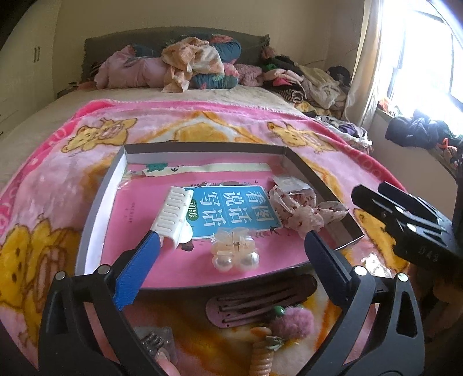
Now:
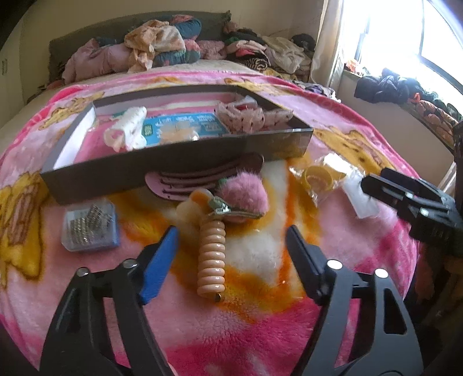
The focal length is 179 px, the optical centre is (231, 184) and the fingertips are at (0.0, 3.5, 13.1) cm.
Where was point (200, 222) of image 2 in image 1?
[254, 345]
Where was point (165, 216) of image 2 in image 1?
[221, 336]
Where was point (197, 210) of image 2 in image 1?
[254, 338]
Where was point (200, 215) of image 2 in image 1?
[255, 340]
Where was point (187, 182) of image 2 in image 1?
[242, 306]
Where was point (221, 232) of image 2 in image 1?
[270, 360]
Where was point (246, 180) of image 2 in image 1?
[301, 317]
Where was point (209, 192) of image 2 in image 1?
[268, 330]
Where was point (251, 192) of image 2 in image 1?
[304, 329]
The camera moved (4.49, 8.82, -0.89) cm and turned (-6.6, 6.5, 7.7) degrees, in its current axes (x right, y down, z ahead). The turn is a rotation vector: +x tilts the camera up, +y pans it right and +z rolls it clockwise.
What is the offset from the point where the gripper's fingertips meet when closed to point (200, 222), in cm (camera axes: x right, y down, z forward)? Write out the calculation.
Same point in image 1: (254, 345)
Lens distortion: too large to triangulate
Depth ≈ 12.3 cm
Right of the camera = (x − centre x) × depth / focal length = (200 − 231) × 12.3 / 179 = -2.1 cm
Down from the camera = (y − centre y) × depth / focal length = (222 − 184) × 12.3 / 179 = 2.6 cm
From the fingertips = (right, down, depth) − fingertips = (-2.1, 2.6, 12.3) − (0.0, 3.5, 13.1) = (-2.1, -0.9, -0.8) cm
Would the fingertips close on that exact spot? maybe
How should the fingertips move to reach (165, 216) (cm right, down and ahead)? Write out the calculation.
Same point in image 1: (221, 336)
Lens distortion: too large to triangulate
Depth ≈ 12.9 cm
Right of the camera ≈ -5.1 cm
Down from the camera ≈ 2.5 cm
From the fingertips = (right, down, depth) − fingertips = (-5.1, 2.5, 12.9) − (0.0, 3.5, 13.1) = (-5.1, -1.0, -0.2) cm
Would the fingertips close on that exact spot? no
